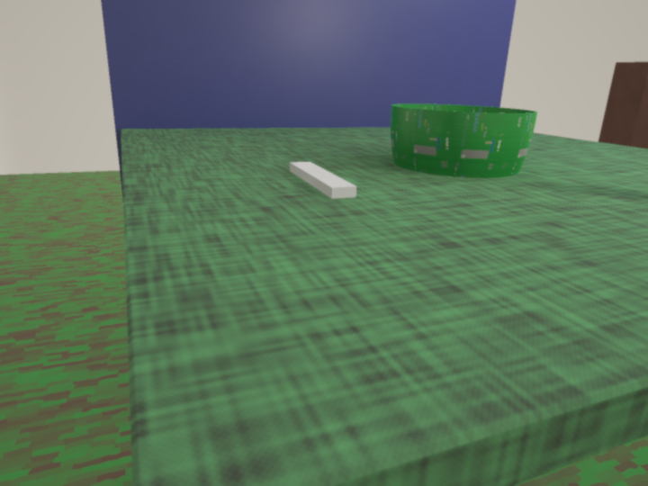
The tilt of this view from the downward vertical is 71 degrees.
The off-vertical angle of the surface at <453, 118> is 1 degree.
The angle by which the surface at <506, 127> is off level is 88 degrees.
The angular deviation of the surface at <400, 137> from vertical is 6 degrees.
